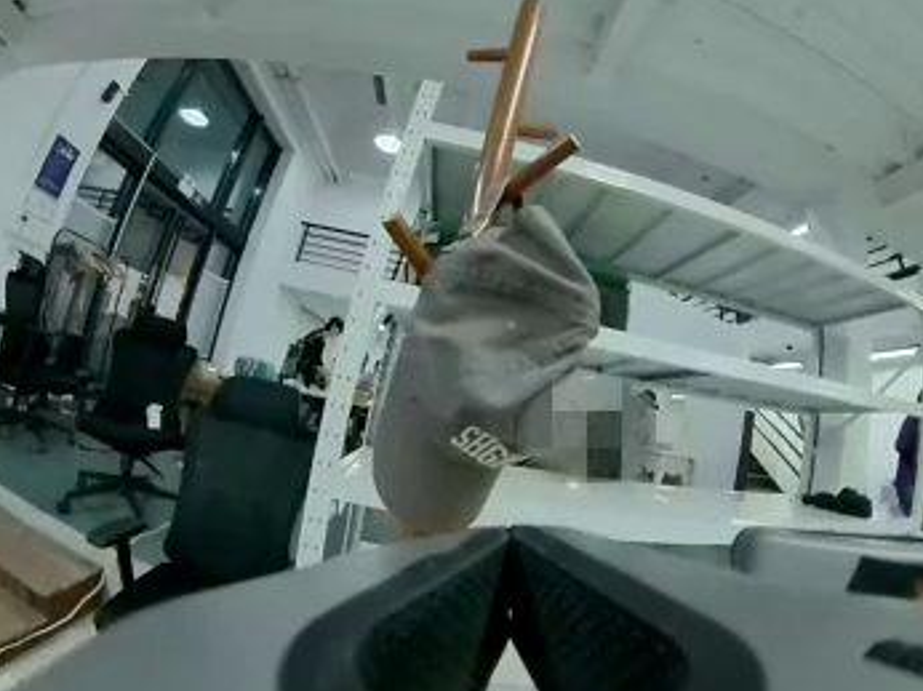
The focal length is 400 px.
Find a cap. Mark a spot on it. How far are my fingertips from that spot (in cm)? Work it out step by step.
Where the fingertips would meet: at (531, 521), depth: about 11.0 cm
Cap: at (478, 366), depth: about 25.0 cm
Forward = object depth - fingertip depth = 25.0 - 11.0 = 14.0 cm
Right of the fingertips: about -2.3 cm
Down from the fingertips: about -3.5 cm
Straight-line distance = sqrt(forward^2 + right^2 + down^2) = sqrt(14.0^2 + (-2.3)^2 + (-3.5)^2) = 14.6 cm
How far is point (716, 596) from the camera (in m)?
0.062
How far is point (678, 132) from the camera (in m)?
1.679
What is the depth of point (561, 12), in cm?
143.2
